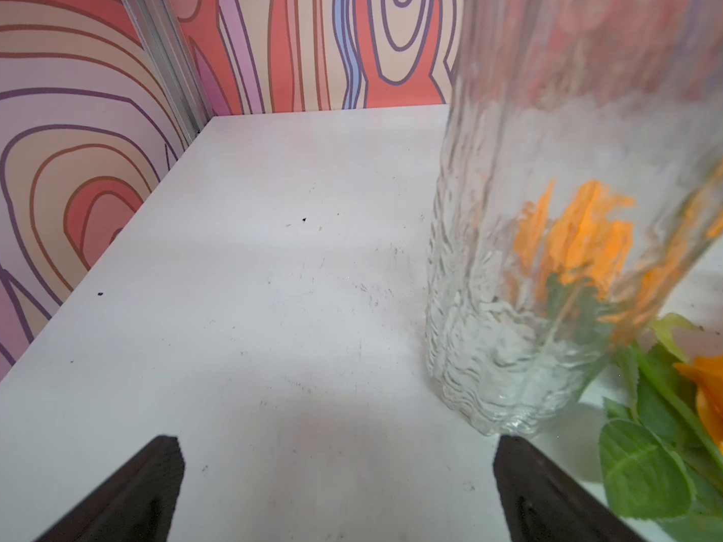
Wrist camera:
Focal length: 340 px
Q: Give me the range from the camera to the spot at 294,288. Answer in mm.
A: 235 millimetres
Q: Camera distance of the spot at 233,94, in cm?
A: 43.3 centimetres
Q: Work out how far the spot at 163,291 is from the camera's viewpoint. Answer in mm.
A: 244 millimetres
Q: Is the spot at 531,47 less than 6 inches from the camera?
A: yes
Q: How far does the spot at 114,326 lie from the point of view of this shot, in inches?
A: 8.9 inches
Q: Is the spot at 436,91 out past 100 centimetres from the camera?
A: no
